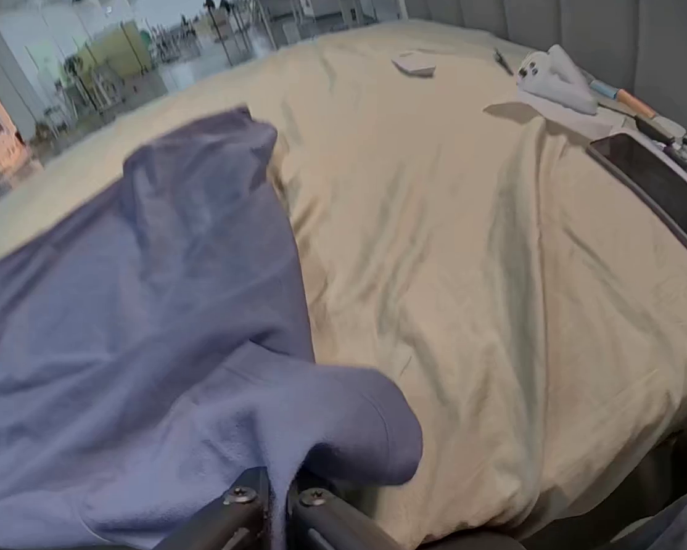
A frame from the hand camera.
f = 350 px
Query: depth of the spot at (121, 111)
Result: 3711 millimetres.
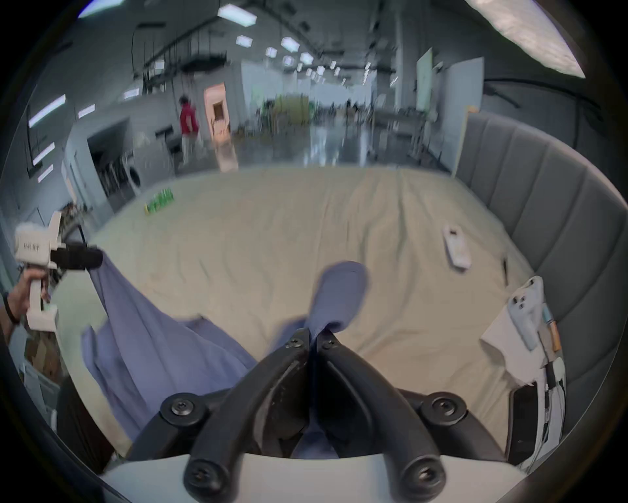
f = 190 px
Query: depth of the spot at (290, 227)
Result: 464 millimetres.
